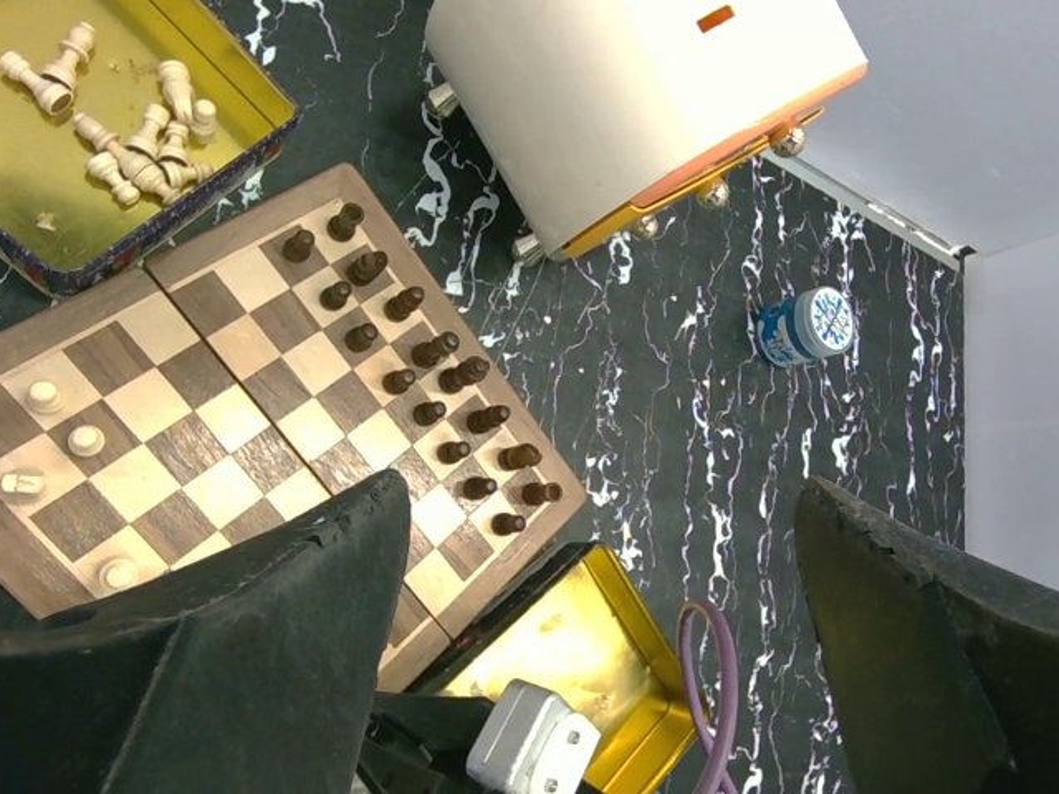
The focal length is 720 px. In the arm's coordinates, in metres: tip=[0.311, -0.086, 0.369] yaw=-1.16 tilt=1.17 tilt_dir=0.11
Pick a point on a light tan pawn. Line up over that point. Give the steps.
Light tan pawn: pixel (52, 95)
Going straight down, the gripper lands at: (269, 527)
Offset right in the picture ≈ -0.134 m
Offset up in the picture ≈ 0.228 m
Picture right, in the arm's axes = (cos(yaw), sin(yaw)) = (cos(-1.16), sin(-1.16)) = (0.399, -0.917)
Picture up, in the arm's axes = (-sin(yaw), cos(yaw)) = (0.917, 0.399)
Move = offset right · picture right + offset up · picture up = -0.134 · (0.399, -0.917) + 0.228 · (0.917, 0.399) = (0.156, 0.214) m
Goal = tip + move = (0.311, -0.086) + (0.156, 0.214) = (0.467, 0.128) m
Distance to move = √(0.156² + 0.214²) = 0.265 m
Lined up before the move (within 0.02 m)? 0.265 ≥ 0.02, so no
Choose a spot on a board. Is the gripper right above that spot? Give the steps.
Board: pixel (192, 356)
Going straight down, the gripper lands at: (269, 527)
Offset right in the picture ≈ -0.052 m
Offset up in the picture ≈ 0.093 m
Picture right, in the arm's axes = (cos(yaw), sin(yaw)) = (cos(-1.16), sin(-1.16)) = (0.399, -0.917)
Picture up, in the arm's axes = (-sin(yaw), cos(yaw)) = (0.917, 0.399)
Move = offset right · picture right + offset up · picture up = -0.052 · (0.399, -0.917) + 0.093 · (0.917, 0.399) = (0.065, 0.085) m
Goal = tip + move = (0.311, -0.086) + (0.065, 0.085) = (0.376, -0.001) m
Distance to move = √(0.065² + 0.085²) = 0.107 m
Lined up (within 0.02 m)? 0.107 ≥ 0.02, so no
